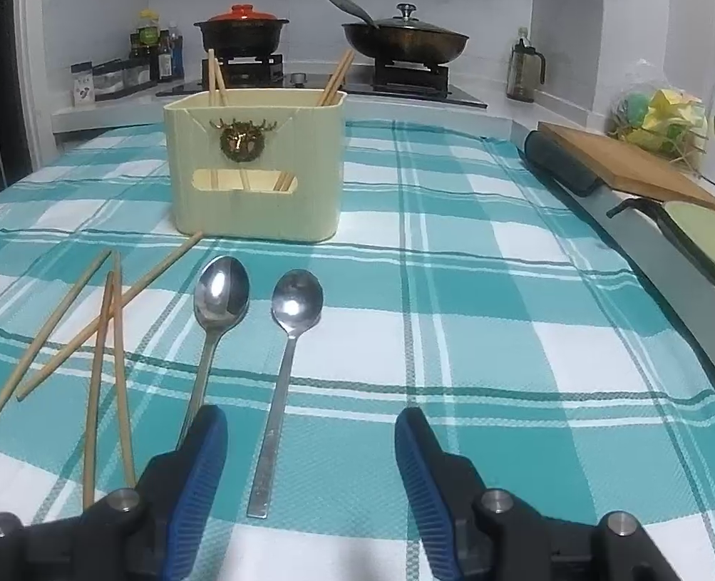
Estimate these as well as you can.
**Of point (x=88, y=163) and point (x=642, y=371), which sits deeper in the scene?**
I'd go with point (x=88, y=163).

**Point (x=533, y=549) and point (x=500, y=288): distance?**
~305 mm

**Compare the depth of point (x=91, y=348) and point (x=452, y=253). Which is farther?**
It's point (x=452, y=253).

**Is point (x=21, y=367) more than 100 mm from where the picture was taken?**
yes

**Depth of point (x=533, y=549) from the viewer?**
Point (x=533, y=549) sits about 64 mm away.

